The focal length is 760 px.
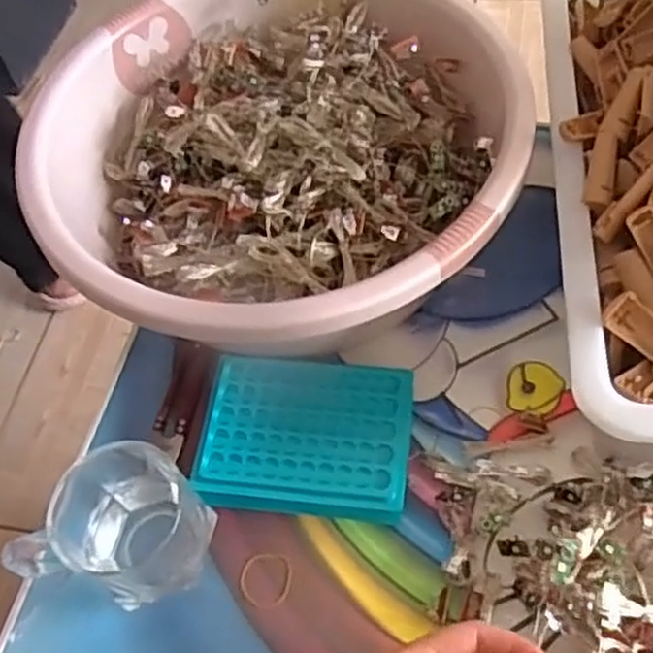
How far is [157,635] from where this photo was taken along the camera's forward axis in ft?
1.504

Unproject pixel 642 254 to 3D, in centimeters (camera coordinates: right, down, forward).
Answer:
(17.2, -3.9, 40.8)

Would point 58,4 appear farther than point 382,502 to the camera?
Yes

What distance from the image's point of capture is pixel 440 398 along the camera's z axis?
0.520 meters

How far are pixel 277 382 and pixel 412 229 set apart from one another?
0.134 meters

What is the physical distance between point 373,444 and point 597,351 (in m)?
0.150

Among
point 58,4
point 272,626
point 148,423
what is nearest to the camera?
point 272,626

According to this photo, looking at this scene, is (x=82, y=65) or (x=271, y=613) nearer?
(x=271, y=613)

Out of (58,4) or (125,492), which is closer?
(125,492)

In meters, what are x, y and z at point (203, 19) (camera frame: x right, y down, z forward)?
(-0.098, -0.245, 0.603)

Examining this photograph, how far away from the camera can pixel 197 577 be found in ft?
1.523

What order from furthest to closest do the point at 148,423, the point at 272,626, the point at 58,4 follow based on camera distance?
the point at 58,4 > the point at 148,423 > the point at 272,626

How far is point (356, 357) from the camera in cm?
54.1

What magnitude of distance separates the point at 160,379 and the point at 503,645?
300mm

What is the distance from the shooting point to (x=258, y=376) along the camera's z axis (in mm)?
506

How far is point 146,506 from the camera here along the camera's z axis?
48.6cm

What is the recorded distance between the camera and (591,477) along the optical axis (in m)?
0.478

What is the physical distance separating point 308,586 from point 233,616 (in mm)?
47

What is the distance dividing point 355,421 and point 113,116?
301 mm

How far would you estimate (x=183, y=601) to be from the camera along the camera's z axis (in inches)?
18.27

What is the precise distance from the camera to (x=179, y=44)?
0.604m

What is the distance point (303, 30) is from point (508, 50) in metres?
0.157

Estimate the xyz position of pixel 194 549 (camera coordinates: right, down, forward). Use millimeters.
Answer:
(-78, 131, 459)
